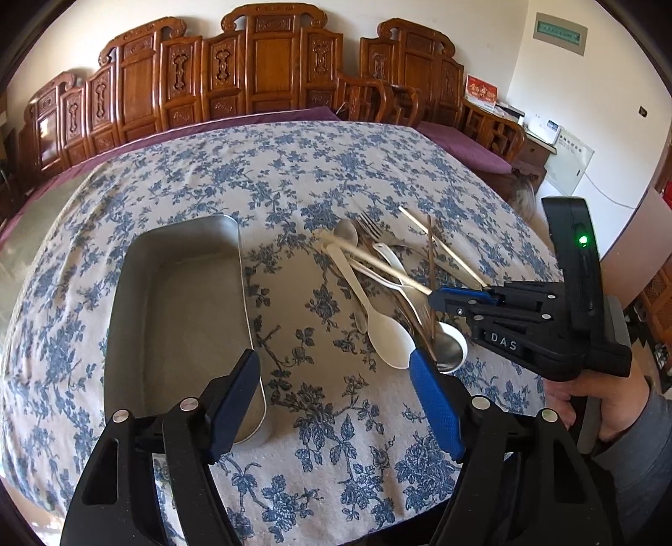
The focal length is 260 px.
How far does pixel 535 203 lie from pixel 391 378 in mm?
1899

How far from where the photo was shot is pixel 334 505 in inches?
5.39

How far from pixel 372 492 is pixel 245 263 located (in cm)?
25.1

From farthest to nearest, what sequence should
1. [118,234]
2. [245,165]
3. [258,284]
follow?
[245,165], [118,234], [258,284]

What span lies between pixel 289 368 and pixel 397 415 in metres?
0.10

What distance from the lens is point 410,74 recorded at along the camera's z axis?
3.446ft

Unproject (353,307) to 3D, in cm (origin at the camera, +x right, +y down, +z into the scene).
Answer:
(1.8, 2.1, 24.9)

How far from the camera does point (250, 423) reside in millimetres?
169

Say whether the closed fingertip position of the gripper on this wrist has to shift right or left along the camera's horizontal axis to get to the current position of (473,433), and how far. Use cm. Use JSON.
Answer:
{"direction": "right", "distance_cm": 4.2}

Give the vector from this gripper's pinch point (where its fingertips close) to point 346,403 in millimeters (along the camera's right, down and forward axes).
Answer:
(9, 59, 60)

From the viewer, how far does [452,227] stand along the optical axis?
35.6cm

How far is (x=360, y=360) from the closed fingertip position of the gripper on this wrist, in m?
0.09

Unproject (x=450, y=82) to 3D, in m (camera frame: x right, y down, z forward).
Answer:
(0.703, -1.248, 1.105)

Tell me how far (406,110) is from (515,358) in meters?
1.02

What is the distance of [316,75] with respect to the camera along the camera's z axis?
0.97 metres

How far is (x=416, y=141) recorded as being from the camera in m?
0.61

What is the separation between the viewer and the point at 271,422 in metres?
0.17

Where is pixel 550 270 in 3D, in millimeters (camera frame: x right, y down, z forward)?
(378, -27, 337)

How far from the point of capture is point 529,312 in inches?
5.64

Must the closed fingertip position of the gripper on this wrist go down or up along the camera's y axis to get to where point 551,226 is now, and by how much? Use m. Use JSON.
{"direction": "up", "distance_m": 0.067}

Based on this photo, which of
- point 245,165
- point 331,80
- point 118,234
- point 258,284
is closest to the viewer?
point 258,284

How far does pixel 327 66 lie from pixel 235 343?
54.16 inches

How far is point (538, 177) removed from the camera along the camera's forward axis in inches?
48.77

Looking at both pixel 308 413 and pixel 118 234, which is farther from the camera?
pixel 118 234

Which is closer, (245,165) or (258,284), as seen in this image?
(258,284)

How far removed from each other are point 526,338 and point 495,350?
24 millimetres

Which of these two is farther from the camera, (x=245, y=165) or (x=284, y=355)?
(x=245, y=165)
